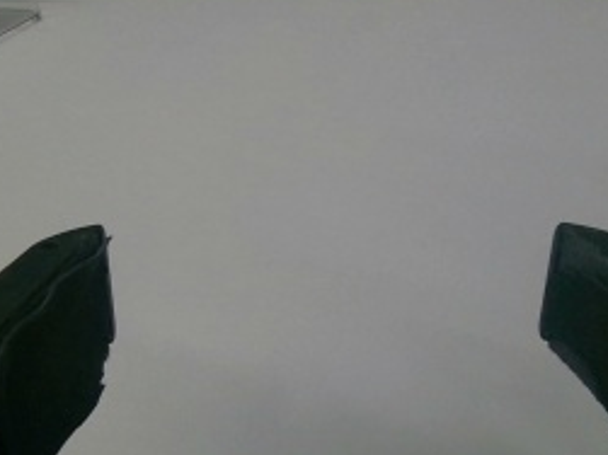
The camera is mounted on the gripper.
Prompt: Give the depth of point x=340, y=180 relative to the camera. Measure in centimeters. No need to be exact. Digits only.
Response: 23

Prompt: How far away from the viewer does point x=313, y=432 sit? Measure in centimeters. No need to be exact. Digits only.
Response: 15

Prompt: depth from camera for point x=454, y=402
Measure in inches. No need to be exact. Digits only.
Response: 6

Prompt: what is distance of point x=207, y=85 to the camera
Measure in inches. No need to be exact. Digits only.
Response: 12

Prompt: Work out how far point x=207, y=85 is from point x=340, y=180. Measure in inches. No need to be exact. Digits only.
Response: 5

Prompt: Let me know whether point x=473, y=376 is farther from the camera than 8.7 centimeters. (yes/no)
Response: yes

